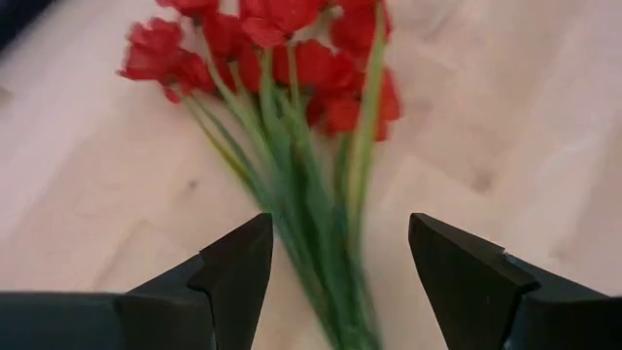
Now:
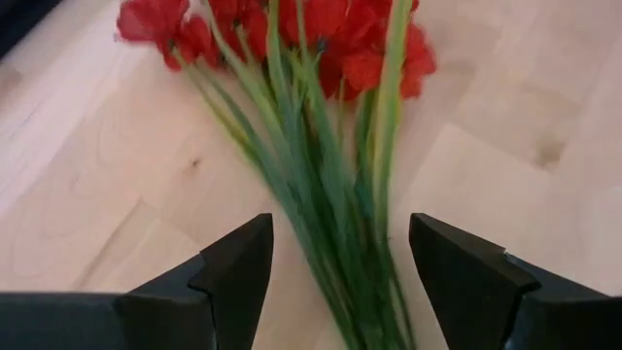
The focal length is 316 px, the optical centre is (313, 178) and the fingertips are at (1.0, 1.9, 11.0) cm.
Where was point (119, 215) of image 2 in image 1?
[122, 232]
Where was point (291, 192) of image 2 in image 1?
[280, 215]
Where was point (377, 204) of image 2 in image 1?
[352, 225]
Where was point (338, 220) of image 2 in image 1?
[321, 236]
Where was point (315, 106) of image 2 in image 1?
[303, 143]
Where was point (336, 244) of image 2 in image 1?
[319, 257]
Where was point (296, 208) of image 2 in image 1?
[286, 227]
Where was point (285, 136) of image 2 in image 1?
[275, 168]
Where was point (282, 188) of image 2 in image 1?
[272, 209]
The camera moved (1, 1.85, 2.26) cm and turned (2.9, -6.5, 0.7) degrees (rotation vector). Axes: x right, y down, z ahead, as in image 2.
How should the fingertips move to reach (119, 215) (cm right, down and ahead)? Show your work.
In image 1: (122, 232)
Lens distortion: small
Corrected for the turn = (122, 232) rotated by (-2.9, 6.5, -0.7) degrees = (167, 247)
Parallax in x = 167 − 119 = 48 px
Pixels from centre = 167 − 313 = -146 px
Depth = (focal length × move right − pixels from centre × move ahead) ÷ parallax = (316 × 1 − (-146) × 2.26) ÷ 48 = (316 − (-329.96)) ÷ 48 = 645.96 ÷ 48 = 13.5 cm
Right of the camera = (x − centre x) × depth ÷ focal length = (119 − 313) × 13.5 ÷ 316 = -8.3 cm
Down from the camera = (y − centre y) × depth ÷ focal length = (215 − 178) × 13.5 ÷ 316 = 1.6 cm
From the fingertips = (right, down, depth) − fingertips = (-8.3, 1.6, 13.5) − (1.0, 1.9, 11.0) = (-9.3, -0.3, 2.5) cm
Between the fingers? no
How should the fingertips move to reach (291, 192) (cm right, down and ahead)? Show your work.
In image 1: (280, 215)
Lens distortion: small
Corrected for the turn = (280, 215) rotated by (-2.9, 6.5, -0.7) degrees = (316, 231)
Parallax in y = 231 − 192 = 39 px
Pixels from centre = 231 − 178 = 53 px
Depth = (focal length × move down − pixels from centre × move ahead) ÷ parallax = (316 × 1.85 − 53 × 2.26) ÷ 39 = (584.6 − 119.78) ÷ 39 = 464.82 ÷ 39 = 11.9 cm
Right of the camera = (x − centre x) × depth ÷ focal length = (291 − 313) × 11.9 ÷ 316 = -0.8 cm
Down from the camera = (y − centre y) × depth ÷ focal length = (192 − 178) × 11.9 ÷ 316 = 0.5 cm
From the fingertips = (right, down, depth) − fingertips = (-0.8, 0.5, 11.9) − (1.0, 1.9, 11.0) = (-1.8, -1.4, 0.9) cm
Between the fingers? maybe
